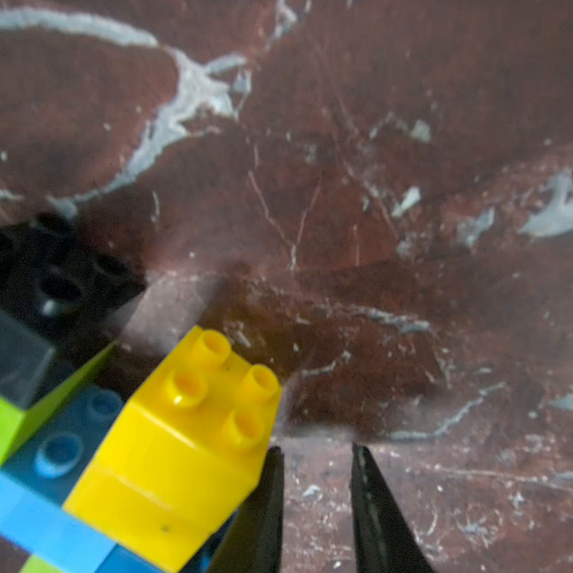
Quick check: width of the yellow brick seen at 173,472 in m?
Answer:
About 0.032 m
please estimate depth for the yellow brick seen at 173,472
[m]
Answer:
About 0.071 m
